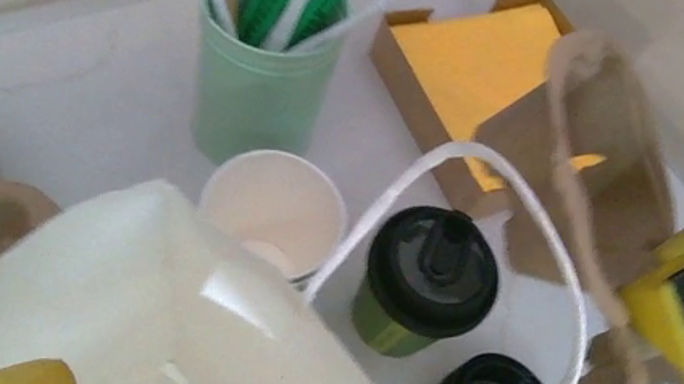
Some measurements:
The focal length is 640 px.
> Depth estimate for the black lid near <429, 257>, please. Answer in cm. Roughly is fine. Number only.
40
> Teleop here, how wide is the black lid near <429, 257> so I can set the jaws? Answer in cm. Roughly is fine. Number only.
8
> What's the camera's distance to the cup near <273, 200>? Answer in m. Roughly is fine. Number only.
0.40
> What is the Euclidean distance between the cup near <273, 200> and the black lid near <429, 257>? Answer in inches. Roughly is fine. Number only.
4
